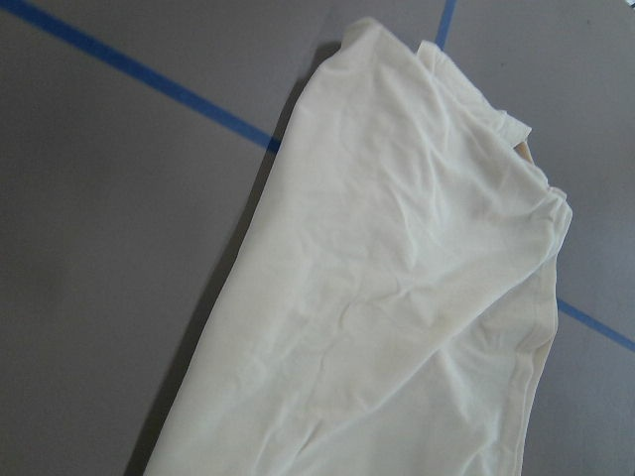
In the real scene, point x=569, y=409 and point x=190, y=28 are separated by 445 millimetres, point to point.
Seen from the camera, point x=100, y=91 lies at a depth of 239 millimetres.
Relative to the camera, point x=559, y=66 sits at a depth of 460 millimetres.
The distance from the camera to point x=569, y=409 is 427 millimetres.
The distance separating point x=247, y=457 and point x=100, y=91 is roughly 205 millimetres.
